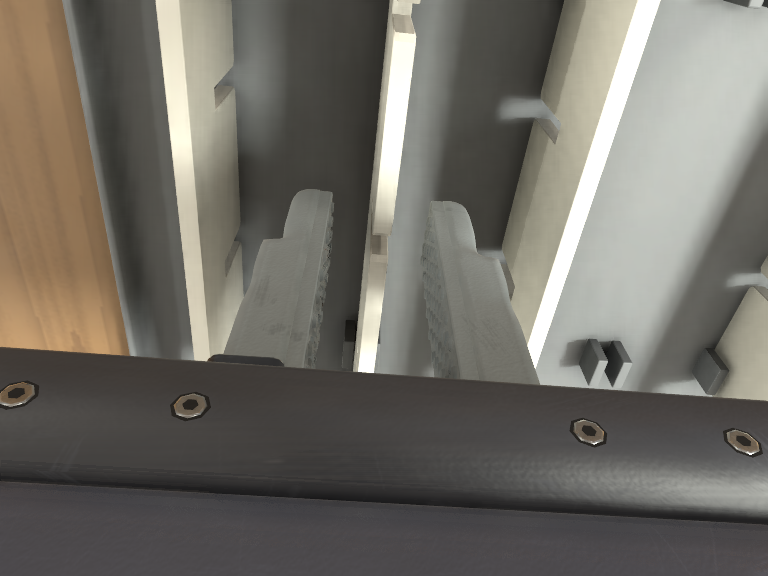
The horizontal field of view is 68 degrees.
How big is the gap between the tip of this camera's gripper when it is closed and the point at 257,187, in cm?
5.6

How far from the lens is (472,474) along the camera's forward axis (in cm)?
6.6

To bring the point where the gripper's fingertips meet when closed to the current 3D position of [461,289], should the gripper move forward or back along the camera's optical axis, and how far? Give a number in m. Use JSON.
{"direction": "back", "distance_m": 0.041}

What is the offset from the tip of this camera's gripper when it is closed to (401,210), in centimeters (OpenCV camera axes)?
(0.8, -1.0, 3.9)

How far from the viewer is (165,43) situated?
123 millimetres

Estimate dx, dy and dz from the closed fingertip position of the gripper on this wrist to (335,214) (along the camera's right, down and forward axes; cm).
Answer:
(-1.6, -0.9, 3.9)

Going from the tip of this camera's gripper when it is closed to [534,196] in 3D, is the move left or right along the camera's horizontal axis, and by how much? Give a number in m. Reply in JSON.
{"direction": "right", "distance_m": 0.048}

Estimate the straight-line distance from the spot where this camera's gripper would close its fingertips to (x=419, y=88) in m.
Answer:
0.049

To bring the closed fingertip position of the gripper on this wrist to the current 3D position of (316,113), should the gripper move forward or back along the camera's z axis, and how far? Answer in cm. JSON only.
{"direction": "forward", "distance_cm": 1.9}

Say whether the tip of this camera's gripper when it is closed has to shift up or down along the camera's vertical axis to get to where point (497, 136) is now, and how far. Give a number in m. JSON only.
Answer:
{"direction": "up", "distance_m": 0.032}

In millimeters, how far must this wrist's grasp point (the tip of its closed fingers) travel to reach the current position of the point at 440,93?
50

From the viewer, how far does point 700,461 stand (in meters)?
0.071

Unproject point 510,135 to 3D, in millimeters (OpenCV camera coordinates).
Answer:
(41, -50, 186)

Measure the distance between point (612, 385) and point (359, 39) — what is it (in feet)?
0.537

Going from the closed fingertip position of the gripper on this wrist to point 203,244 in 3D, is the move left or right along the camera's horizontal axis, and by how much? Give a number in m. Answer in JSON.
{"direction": "left", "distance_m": 0.047}

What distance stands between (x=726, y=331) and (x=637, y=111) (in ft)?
0.350

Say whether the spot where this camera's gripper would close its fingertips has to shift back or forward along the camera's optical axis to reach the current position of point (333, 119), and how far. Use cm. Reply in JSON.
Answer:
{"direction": "forward", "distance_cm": 2.0}

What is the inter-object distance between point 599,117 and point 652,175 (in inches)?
2.92

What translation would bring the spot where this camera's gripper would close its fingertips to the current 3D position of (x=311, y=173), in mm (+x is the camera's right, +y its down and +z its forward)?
(-23, -21, 30)

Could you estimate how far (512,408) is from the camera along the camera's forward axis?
76 millimetres
